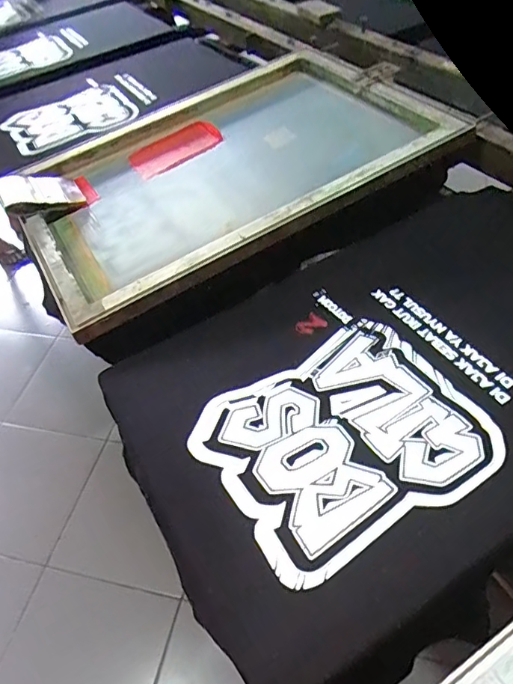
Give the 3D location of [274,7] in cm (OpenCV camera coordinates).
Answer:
(4.5, -82.9, 127.1)

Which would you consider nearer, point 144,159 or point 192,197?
point 192,197

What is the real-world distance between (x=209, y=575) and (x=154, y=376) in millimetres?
229

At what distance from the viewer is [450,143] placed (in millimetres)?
764

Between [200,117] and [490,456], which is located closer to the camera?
[490,456]

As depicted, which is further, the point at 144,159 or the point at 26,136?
the point at 26,136

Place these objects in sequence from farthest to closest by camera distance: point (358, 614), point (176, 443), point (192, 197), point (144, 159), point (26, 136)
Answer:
1. point (26, 136)
2. point (144, 159)
3. point (192, 197)
4. point (176, 443)
5. point (358, 614)

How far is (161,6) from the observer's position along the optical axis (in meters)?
1.539

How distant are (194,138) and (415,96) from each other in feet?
1.266

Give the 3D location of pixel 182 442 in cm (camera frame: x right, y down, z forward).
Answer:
(-7.8, 10.7, 54.5)

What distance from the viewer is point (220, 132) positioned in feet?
3.000

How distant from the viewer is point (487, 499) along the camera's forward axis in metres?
0.470

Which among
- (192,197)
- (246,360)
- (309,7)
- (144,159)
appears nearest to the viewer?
(246,360)

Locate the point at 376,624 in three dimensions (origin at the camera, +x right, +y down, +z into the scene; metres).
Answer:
(0.096, 0.227, 0.411)

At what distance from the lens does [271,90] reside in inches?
38.38

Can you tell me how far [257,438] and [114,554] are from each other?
1.098m

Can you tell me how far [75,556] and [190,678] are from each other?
0.482 metres

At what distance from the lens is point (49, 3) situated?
5.554 feet

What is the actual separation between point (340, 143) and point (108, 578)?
125.6 centimetres

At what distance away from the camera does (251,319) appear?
0.639 m

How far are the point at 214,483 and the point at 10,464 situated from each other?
1.335 metres

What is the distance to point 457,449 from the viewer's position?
0.505m

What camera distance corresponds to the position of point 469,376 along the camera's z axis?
1.833 ft
